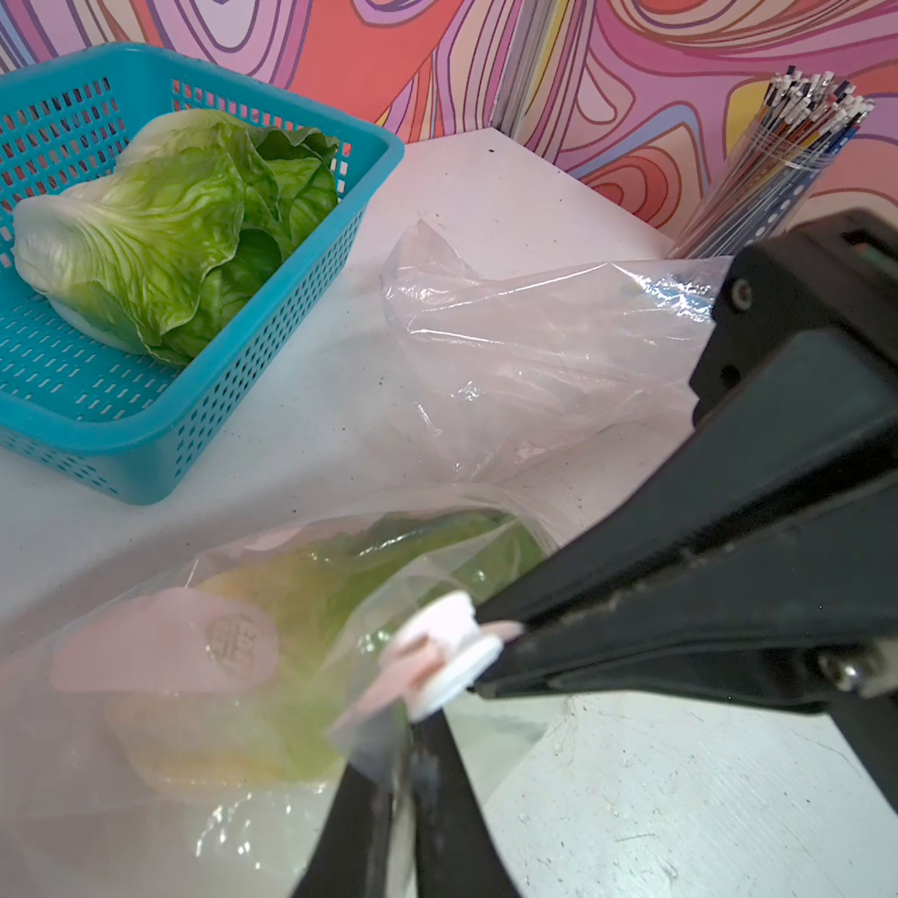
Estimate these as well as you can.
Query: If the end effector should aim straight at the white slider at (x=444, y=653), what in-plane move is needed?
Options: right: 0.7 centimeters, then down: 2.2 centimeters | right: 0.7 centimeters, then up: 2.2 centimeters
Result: right: 0.7 centimeters, then up: 2.2 centimeters
